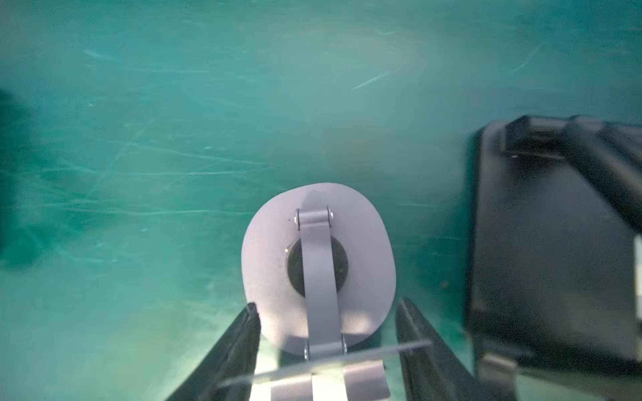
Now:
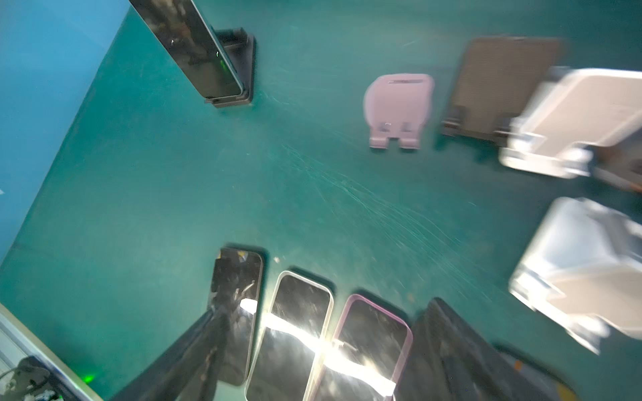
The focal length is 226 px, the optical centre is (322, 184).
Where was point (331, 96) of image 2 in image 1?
[211, 231]
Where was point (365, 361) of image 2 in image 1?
out of view
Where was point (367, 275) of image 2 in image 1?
out of view
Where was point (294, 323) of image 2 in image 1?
out of view
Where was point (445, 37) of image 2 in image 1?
[444, 63]
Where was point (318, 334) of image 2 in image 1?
out of view
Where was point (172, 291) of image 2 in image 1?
out of view
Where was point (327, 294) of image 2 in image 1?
out of view
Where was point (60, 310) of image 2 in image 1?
out of view
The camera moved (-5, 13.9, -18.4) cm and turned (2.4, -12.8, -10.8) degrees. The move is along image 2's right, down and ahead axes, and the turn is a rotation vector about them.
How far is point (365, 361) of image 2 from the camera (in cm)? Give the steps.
Same point in image 1: out of view, so can't triangulate
Estimated depth ≈ 24.9 cm
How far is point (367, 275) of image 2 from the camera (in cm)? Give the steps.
Same point in image 1: out of view, so can't triangulate
Estimated depth ≈ 26.8 cm
